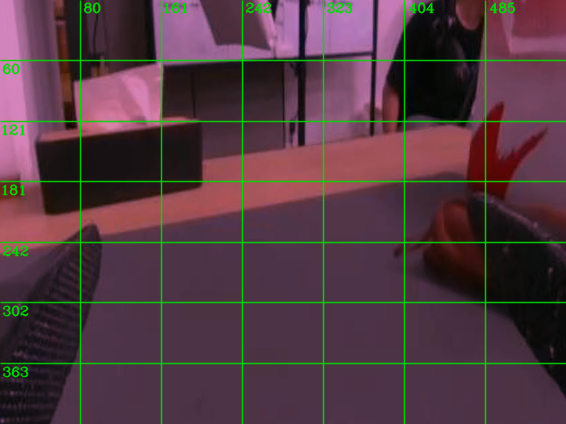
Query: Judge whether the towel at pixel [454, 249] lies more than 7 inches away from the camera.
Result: yes
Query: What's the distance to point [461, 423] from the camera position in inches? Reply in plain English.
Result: In camera coordinates, point [461, 423] has a depth of 11.0 inches.
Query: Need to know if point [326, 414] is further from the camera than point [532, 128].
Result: no
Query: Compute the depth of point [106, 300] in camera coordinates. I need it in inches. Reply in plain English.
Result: The picture puts point [106, 300] at a depth of 14.5 inches.
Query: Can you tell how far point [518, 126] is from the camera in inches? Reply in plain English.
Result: The picture puts point [518, 126] at a depth of 22.2 inches.
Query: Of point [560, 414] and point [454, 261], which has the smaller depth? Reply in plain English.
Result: Between point [560, 414] and point [454, 261], the lens is nearest to point [560, 414].
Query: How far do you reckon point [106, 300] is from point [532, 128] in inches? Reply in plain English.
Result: In the real scene, point [106, 300] and point [532, 128] are separated by 19.5 inches, point to point.
